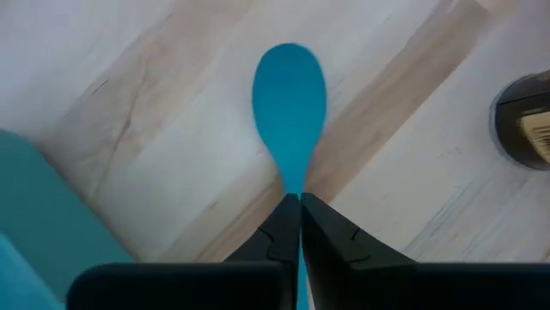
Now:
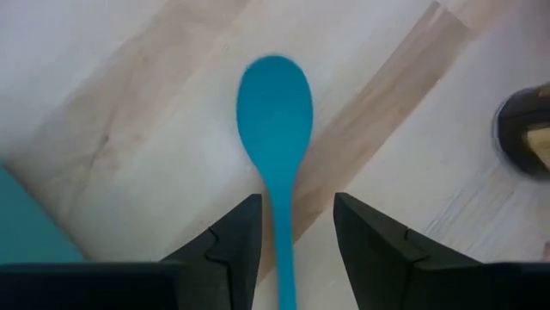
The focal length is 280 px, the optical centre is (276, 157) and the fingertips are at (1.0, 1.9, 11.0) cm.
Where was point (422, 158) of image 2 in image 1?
[431, 148]
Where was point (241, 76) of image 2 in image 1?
[258, 64]
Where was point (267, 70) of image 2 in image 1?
[282, 57]
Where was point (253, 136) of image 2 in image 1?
[268, 122]
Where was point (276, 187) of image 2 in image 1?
[289, 172]
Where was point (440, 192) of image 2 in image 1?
[446, 183]
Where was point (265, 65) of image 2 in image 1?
[281, 52]
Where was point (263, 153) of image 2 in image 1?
[277, 140]
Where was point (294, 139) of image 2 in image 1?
[308, 127]
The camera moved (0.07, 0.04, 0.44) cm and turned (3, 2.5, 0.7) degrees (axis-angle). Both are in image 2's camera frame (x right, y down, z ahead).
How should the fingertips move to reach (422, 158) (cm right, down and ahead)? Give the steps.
Same point in image 1: (431, 148)
Lens distortion: small
With the camera's turn undone = (431, 148) rotated by (-3, -2.5, -0.7) degrees = (415, 161)
Disparity in x = 415 - 422 = -7 px, too small to triangulate
Depth by eye ≈ 14.1 cm
Right of the camera = (x - centre x) · depth / focal length = (422 - 276) · 14.1 / 280 = 7.4 cm
Down from the camera = (y - centre y) · depth / focal length = (158 - 157) · 14.1 / 280 = 0.1 cm
Offset = (right, down, depth) - fingertips = (7.4, 0.1, 14.1) - (1.0, 1.9, 11.0) = (6.4, -1.8, 3.1) cm
Is that point where the fingertips would close? no
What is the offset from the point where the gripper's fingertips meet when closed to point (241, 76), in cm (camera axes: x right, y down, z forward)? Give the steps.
Same point in image 1: (258, 64)
Lens distortion: small
With the camera's turn undone = (258, 64) rotated by (-3, -2.5, -0.7) degrees = (245, 80)
Disparity in x = 245 - 241 = 4 px, too small to triangulate
Depth by eye ≈ 14.0 cm
Right of the camera = (x - centre x) · depth / focal length = (241 - 276) · 14.0 / 280 = -1.8 cm
Down from the camera = (y - centre y) · depth / focal length = (76 - 157) · 14.0 / 280 = -4.0 cm
Offset = (right, down, depth) - fingertips = (-1.8, -4.0, 14.0) - (1.0, 1.9, 11.0) = (-2.8, -5.9, 3.0) cm
Is that point where the fingertips would close? no
